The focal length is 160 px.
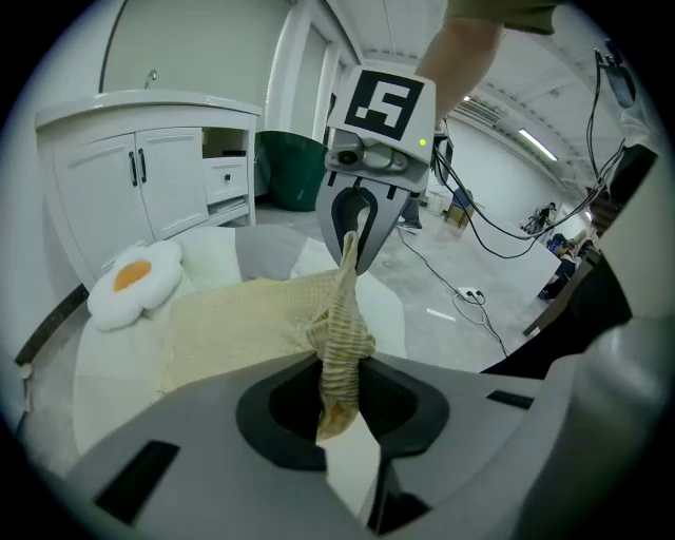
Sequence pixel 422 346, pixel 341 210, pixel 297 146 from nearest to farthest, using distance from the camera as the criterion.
pixel 341 210 → pixel 422 346 → pixel 297 146

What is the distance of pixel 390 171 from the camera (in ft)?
0.401

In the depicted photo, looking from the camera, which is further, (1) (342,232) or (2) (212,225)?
(2) (212,225)

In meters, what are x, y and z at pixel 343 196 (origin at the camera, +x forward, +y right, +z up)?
(0.159, 0.008, 0.081)

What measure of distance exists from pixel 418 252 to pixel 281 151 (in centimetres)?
138.7

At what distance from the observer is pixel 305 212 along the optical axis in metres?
1.516

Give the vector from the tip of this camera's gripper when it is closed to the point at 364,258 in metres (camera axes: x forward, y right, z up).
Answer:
(0.050, 0.021, 0.068)

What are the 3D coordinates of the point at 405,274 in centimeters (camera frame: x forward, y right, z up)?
(99.6, 45.5, -1.2)

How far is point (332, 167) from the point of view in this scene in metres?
0.144

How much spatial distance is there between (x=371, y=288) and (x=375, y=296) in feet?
0.102

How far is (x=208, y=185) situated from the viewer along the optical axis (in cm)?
58.6

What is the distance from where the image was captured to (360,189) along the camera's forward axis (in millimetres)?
147

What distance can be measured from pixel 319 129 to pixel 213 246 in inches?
105.39

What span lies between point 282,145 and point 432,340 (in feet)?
4.973

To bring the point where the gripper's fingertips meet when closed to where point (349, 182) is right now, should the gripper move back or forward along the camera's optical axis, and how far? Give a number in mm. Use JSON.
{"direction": "forward", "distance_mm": 35}

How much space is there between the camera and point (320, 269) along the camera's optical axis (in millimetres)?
489

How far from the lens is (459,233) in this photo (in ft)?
7.655

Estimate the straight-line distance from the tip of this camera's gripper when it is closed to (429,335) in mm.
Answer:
724

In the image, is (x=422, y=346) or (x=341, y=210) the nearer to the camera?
(x=341, y=210)

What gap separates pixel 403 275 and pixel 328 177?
94.4 centimetres

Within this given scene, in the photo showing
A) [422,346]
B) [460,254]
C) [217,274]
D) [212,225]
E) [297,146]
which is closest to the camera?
[217,274]

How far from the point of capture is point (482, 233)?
2028 millimetres

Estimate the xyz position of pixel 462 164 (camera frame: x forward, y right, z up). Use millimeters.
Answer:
(2575, 2810, 2431)

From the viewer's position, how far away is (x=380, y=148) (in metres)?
0.112

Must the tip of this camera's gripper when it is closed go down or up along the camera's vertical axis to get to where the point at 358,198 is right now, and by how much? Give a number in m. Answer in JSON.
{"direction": "up", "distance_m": 0.138}

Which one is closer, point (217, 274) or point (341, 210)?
point (341, 210)

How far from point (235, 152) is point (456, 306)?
5.291ft
